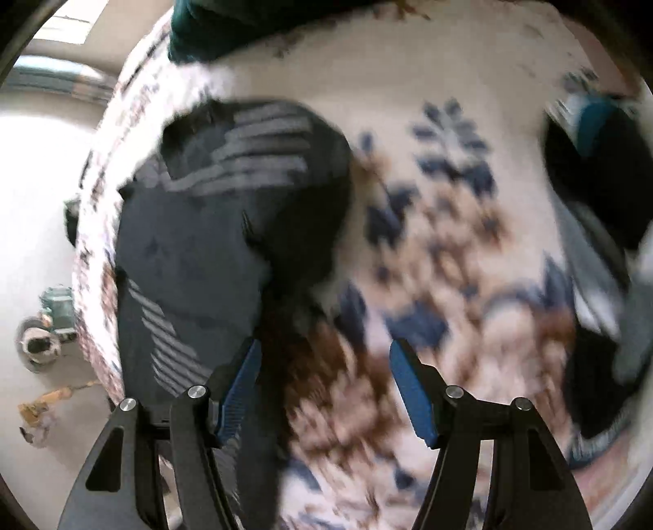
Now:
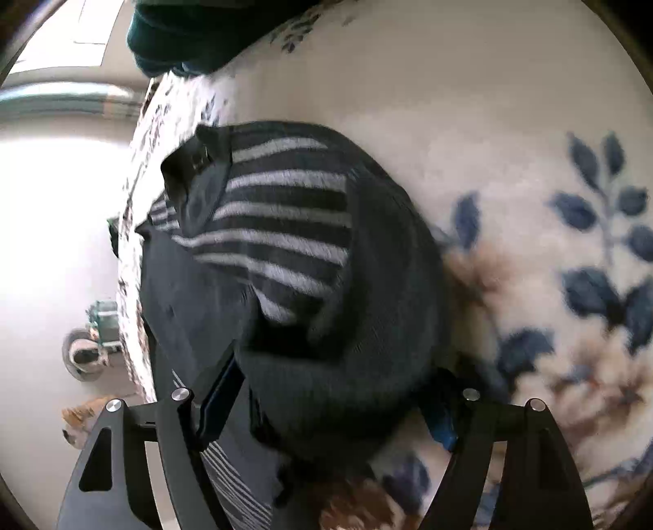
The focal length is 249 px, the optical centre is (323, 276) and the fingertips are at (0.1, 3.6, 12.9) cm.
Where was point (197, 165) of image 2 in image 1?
[195, 127]
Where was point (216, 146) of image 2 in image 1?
[221, 112]
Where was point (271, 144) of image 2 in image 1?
[265, 111]
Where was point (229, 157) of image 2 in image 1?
[232, 120]
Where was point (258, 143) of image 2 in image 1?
[255, 111]
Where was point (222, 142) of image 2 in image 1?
[227, 109]
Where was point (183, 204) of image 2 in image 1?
[177, 160]
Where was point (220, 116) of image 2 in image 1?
[219, 95]
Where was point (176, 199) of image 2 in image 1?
[169, 156]
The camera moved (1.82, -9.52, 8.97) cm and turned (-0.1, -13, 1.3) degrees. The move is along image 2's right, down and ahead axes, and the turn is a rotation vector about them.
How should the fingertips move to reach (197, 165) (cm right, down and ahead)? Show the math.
Same point in image 1: (195, 127)
Lens distortion: too large to triangulate
Depth: about 22.7 cm
Right of the camera: about -13.9 cm
Down from the camera: about -12.1 cm
Offset = (right, down, depth) - fingertips = (-13.9, -12.1, 22.7) - (0.1, 3.6, 12.9) = (-14.0, -15.7, 9.8) cm
If I closed now, would that point be between the fingertips? no
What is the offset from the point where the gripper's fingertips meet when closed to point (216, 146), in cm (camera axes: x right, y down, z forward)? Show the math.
Same point in image 1: (221, 112)
Lens distortion: too large to triangulate
Depth: about 18.4 cm
Right of the camera: about -9.5 cm
Down from the camera: about -11.5 cm
Offset = (right, down, depth) - fingertips = (-9.5, -11.5, 18.4) - (0.1, 3.6, 12.9) = (-9.6, -15.1, 5.5) cm
If I closed now, would that point be between the fingertips? no
